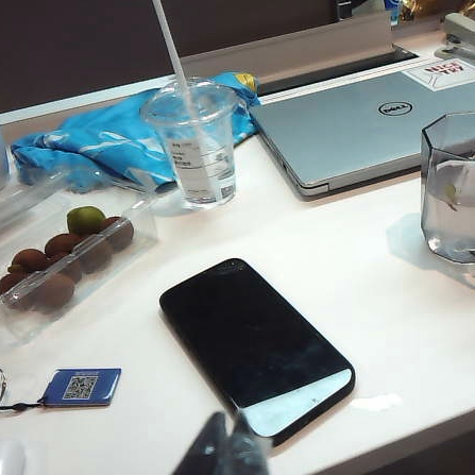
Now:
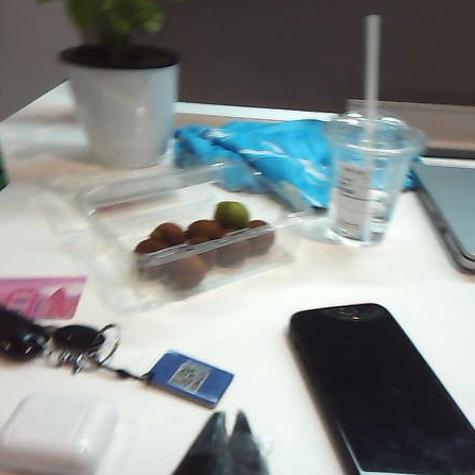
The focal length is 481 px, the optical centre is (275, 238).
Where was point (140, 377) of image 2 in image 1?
[37, 404]
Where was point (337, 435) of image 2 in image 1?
[215, 384]
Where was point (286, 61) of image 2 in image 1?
[100, 38]
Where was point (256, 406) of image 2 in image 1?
[147, 388]
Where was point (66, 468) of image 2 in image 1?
out of view
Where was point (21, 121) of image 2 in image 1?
out of view
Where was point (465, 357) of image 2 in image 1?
[314, 276]
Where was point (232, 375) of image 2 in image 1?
[119, 370]
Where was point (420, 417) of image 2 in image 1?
[279, 343]
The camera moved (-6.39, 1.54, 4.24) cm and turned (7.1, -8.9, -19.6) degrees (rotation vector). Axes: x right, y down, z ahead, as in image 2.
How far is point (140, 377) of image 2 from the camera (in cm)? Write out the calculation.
Same point in image 1: (37, 404)
Lens distortion: small
Corrected for the turn = (37, 404) rotated by (-7.1, 8.9, 19.6) degrees = (66, 382)
Parallax in x = 66 - 140 = -74 px
Pixels from centre = 66 - 275 = -209 px
Depth = (focal length · move right - pixels from centre · move ahead) / parallax = (481 · (-6.39) - (-209) · 4.24) / (-74) = (-3073.59 - (-886.16)) / (-74) = -2187.43 / (-74) = 29.6 cm
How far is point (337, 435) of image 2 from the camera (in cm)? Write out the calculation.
Same point in image 1: (215, 384)
Lens distortion: small
Corrected for the turn = (215, 384) rotated by (-7.1, 8.9, 19.6) degrees = (231, 431)
Parallax in x = 231 - 337 = -106 px
Pixels from centre = 231 - 275 = -44 px
Depth = (focal length · move right - pixels from centre · move ahead) / parallax = (481 · (-6.39) - (-44) · 4.24) / (-106) = (-3073.59 - (-186.56)) / (-106) = -2887.03 / (-106) = 27.2 cm
